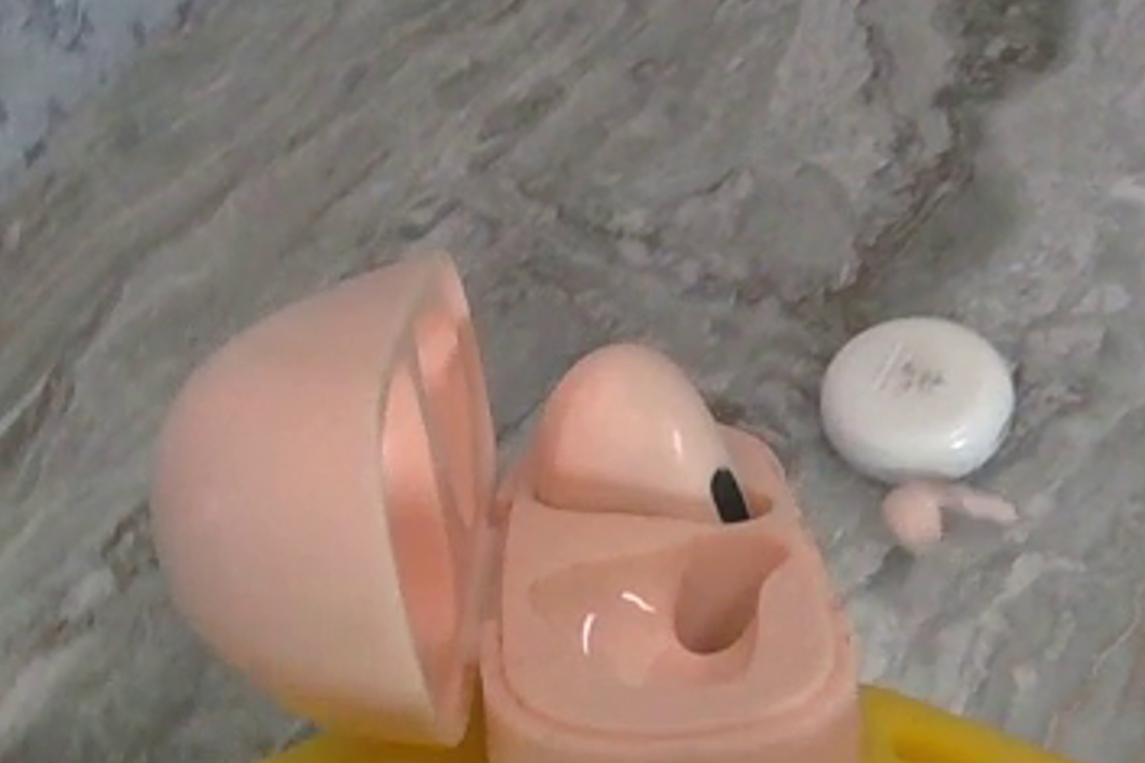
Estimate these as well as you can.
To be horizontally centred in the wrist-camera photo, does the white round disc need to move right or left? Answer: Left.
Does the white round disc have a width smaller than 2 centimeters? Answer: No.
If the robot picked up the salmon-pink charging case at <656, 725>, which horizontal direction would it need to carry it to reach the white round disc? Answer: Right.
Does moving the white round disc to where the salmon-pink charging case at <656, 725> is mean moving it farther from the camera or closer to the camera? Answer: Closer.
